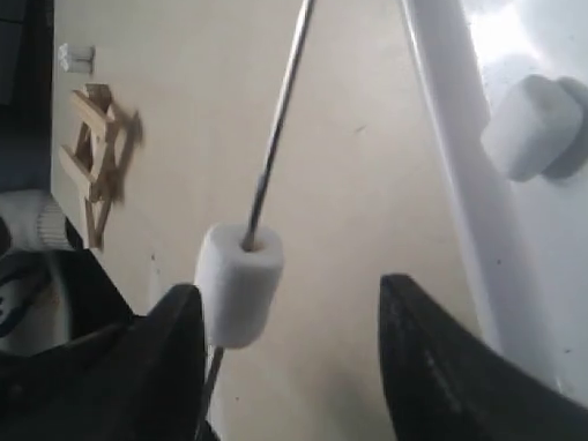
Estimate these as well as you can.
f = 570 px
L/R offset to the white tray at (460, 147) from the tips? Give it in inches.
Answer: right: 2.3 in
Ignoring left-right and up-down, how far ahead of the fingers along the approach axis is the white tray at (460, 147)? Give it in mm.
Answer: approx. 85 mm
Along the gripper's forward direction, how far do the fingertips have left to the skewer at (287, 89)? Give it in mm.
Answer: approx. 184 mm
